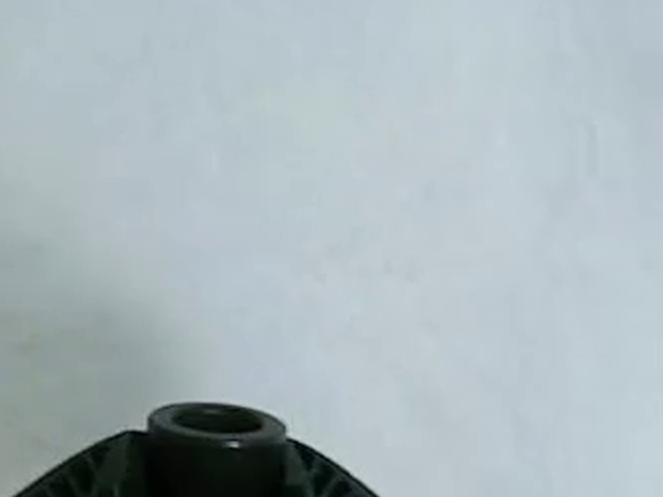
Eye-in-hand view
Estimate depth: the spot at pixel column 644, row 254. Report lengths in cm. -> 15.8 cm.
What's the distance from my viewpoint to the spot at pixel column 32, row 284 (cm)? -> Roughly 15.3 cm from the viewpoint.
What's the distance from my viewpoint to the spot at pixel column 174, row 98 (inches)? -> Looks like 6.1 in.
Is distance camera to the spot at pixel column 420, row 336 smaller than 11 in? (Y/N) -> Y.
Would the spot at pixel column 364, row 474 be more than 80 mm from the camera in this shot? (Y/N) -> Y.
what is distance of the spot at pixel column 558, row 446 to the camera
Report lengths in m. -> 0.157 m, roughly.
